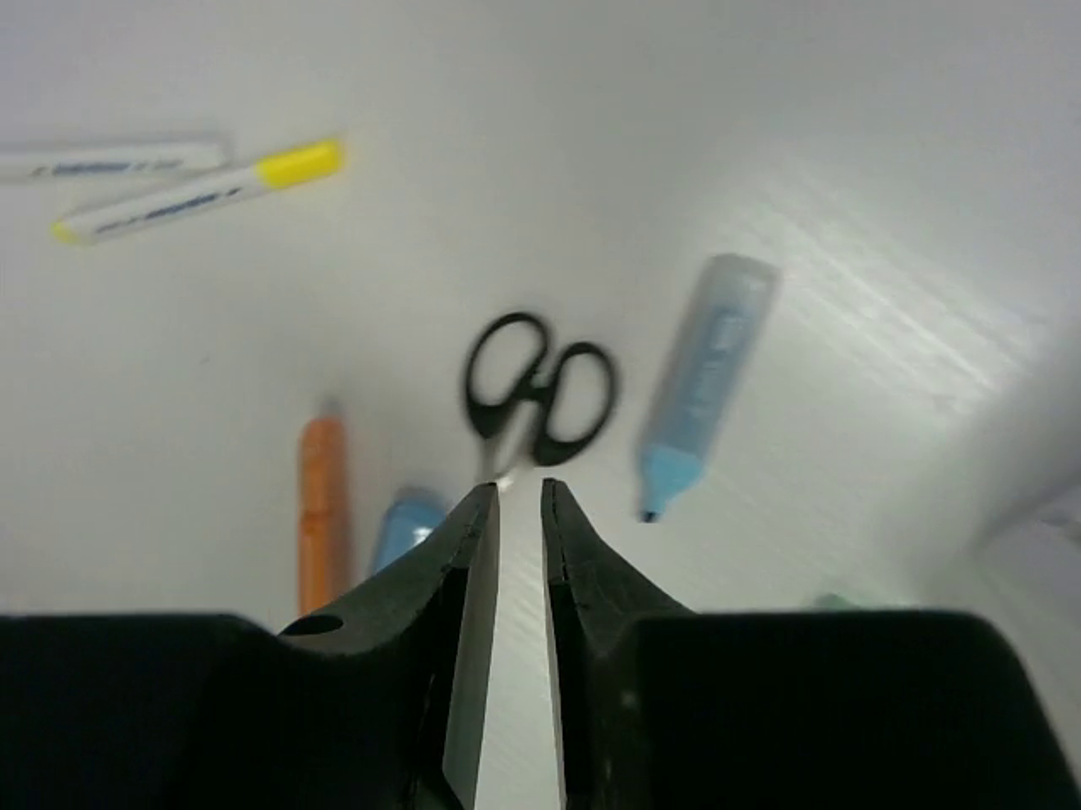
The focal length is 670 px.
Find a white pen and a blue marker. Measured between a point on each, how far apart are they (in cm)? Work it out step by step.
White pen: at (313, 161), depth ≈ 24.8 cm
Blue marker: at (733, 294), depth ≈ 23.7 cm
Offset in the image plane ≈ 16.2 cm
Depth offset = 24.8 - 23.7 = 1.1 cm
Straight-line distance = sqrt(offset in the image plane^2 + depth offset^2) = sqrt(16.2^2 + 1.1^2) = 16.2 cm
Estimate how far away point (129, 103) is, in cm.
25.9
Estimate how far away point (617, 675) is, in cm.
3.8
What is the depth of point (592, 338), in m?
0.253
